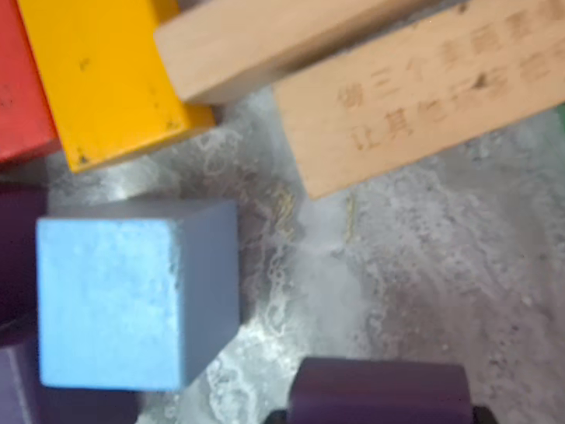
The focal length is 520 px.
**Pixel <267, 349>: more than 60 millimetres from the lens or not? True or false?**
True.

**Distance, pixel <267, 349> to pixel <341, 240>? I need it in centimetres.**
My estimate is 3.1 centimetres.

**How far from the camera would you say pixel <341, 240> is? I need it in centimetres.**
Approximately 12.5 centimetres.

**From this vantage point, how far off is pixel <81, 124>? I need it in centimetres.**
It's about 12.1 centimetres away.

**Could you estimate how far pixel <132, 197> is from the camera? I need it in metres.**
It's 0.137 metres away.

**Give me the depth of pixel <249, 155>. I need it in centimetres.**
12.8 centimetres.

